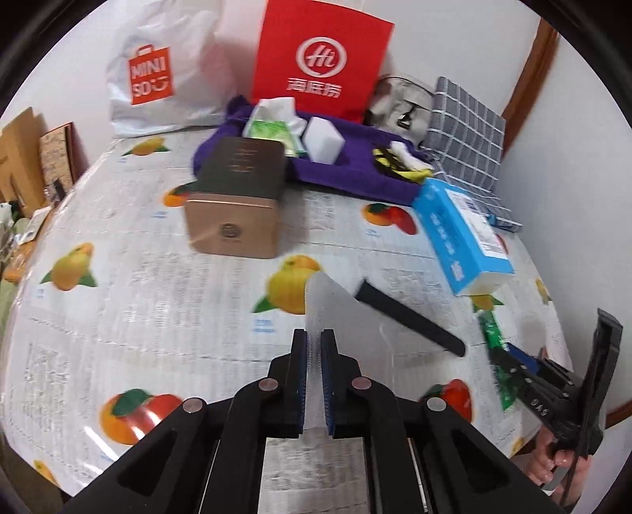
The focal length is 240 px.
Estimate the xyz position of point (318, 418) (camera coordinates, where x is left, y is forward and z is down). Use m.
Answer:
(-0.004, 0.133, 0.090)

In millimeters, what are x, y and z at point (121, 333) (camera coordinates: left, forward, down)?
(154, 148, 48)

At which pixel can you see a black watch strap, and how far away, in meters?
(411, 316), 0.220 meters

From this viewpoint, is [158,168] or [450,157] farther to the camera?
[450,157]

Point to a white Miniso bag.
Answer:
(158, 79)

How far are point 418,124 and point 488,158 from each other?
20.7 centimetres

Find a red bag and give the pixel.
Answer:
[320,59]

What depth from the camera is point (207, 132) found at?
341 millimetres

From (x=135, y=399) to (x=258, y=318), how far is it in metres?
0.12

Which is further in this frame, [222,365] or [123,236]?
[123,236]

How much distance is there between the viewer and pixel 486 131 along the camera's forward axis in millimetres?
385

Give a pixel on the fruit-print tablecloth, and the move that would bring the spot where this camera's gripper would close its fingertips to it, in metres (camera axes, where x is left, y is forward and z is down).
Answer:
(118,316), offset (0.162, 0.024, 0.000)

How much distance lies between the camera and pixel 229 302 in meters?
0.19

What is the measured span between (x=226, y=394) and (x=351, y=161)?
367mm

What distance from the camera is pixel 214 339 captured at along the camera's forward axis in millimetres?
169

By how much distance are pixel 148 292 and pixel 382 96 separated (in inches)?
21.21

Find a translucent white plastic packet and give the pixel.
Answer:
[336,312]

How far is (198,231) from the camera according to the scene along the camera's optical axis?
186 millimetres

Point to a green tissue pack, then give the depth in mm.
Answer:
[268, 133], 284 mm

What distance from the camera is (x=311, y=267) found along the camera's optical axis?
22.9 centimetres

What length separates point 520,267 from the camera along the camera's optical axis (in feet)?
1.14

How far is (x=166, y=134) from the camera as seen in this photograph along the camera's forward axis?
1.043 feet

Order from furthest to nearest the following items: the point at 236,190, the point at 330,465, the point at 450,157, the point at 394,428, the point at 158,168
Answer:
1. the point at 450,157
2. the point at 158,168
3. the point at 236,190
4. the point at 330,465
5. the point at 394,428
